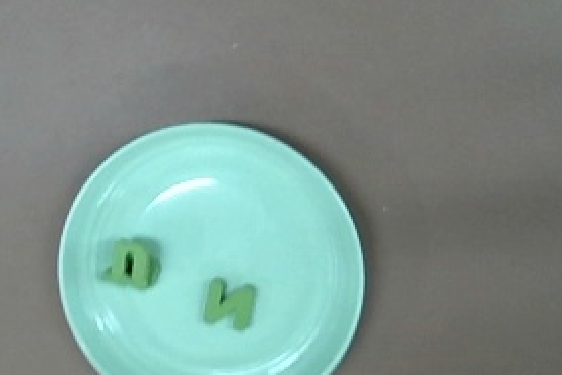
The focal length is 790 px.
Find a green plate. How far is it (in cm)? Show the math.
Location: (212, 199)
Edge pixels: (59, 274), (364, 274)
Span in pixels = 364 - 59 = 305 px
Physical span ≈ 19.8 cm
Depth = focal length * physical span / span in pixels = 790 * 19.8 / 305 = 51.3 cm
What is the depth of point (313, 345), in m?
0.514
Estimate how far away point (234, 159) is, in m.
0.513
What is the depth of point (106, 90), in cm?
53.1
